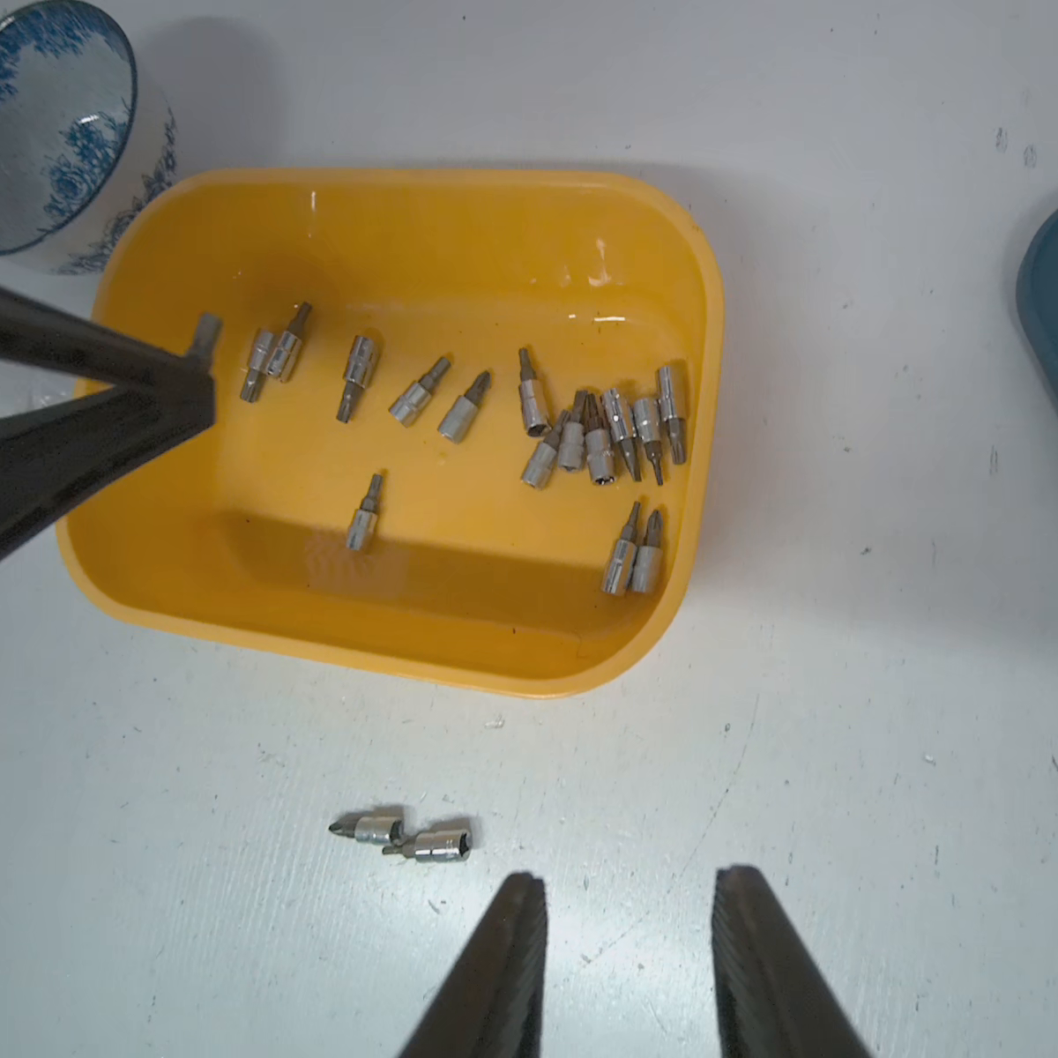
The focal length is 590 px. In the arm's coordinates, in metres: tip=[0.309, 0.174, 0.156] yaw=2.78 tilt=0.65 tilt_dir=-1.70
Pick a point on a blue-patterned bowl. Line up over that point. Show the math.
Blue-patterned bowl: pixel (48, 152)
Spot straight below the gripper: (649, 744)
Offset right in the picture ~ -0.302 m
Offset up in the picture ~ 0.266 m
Picture right, in the arm's axes = (cos(yaw), sin(yaw)) = (cos(2.78), sin(2.78)) = (-0.935, 0.354)
Picture up, in the arm's axes = (-sin(yaw), cos(yaw)) = (-0.354, -0.935)
Move = offset right * picture right + offset up * picture up = -0.302 * (-0.935, 0.354) + 0.266 * (-0.354, -0.935) = (0.188, -0.356) m
Target = tip + move = (0.309, 0.174) + (0.188, -0.356) = (0.497, -0.182) m
Length of the move = sqrt(0.188**2 + (-0.356)**2) = 0.403 m
Lined up before moving (within 0.02 m)? 0.403 >= 0.02, so no
